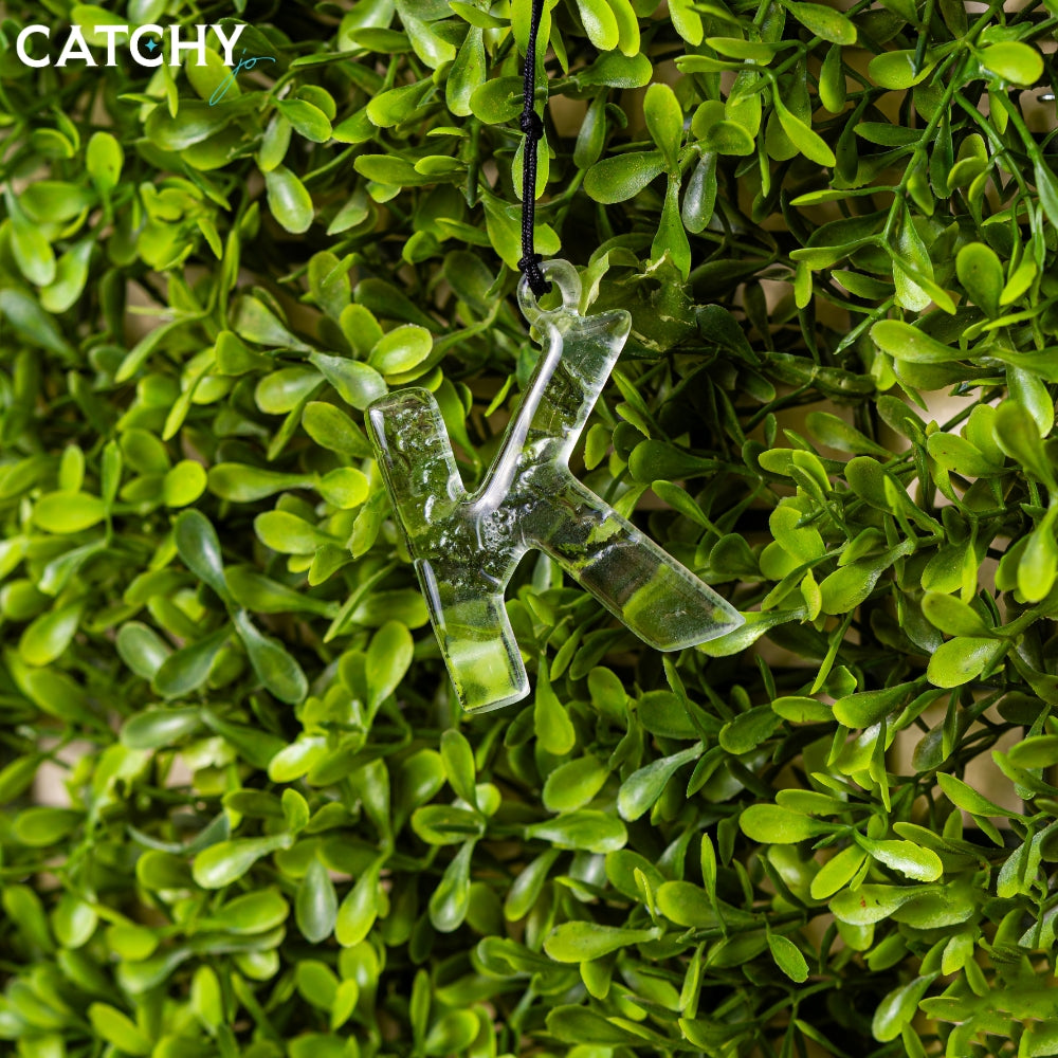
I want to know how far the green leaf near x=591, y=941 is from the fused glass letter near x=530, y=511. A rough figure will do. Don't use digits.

six centimetres

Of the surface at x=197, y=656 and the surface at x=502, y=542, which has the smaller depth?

the surface at x=502, y=542

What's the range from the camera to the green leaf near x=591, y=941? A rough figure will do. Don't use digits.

twenty-two centimetres

